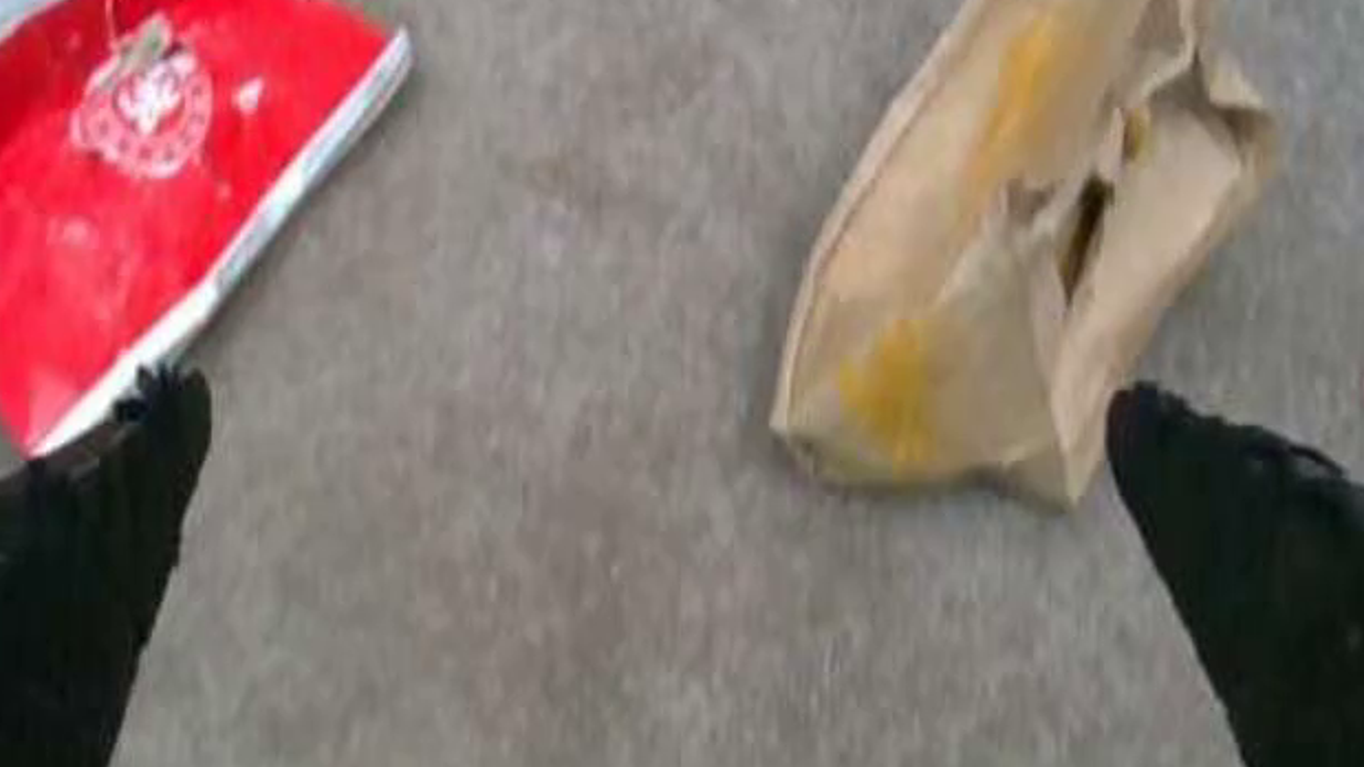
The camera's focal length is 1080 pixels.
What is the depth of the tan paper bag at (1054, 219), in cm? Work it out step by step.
Real span ~ 9.8 cm
Opposite edges: (885, 120), (1177, 292)
Span in pixels = sqrt((1177 - 885)**2 + (292 - 120)**2) = 339 px
Depth = focal length * real span / span in pixels = 1080 * 9.8 / 339 = 31.2 cm
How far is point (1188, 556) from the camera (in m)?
0.107
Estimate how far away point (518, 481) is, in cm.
31.6
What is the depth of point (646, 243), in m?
0.359
